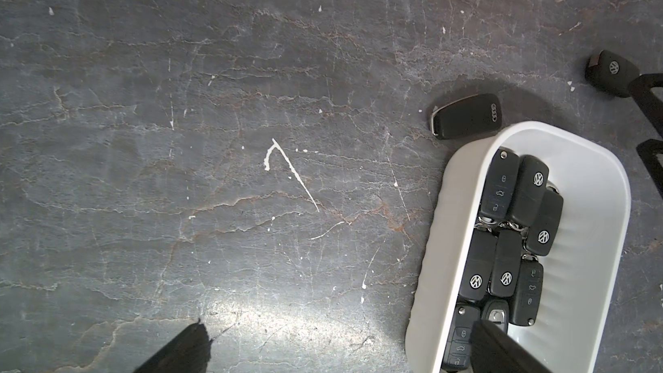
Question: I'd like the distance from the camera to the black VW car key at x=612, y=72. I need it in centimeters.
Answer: Maybe 29.0 centimeters.

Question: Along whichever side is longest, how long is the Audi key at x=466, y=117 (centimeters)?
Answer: Approximately 6.8 centimeters.

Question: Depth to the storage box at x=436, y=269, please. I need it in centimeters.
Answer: The camera is 23.0 centimeters from the storage box at x=436, y=269.

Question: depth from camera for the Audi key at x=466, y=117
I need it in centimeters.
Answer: About 24.9 centimeters from the camera.

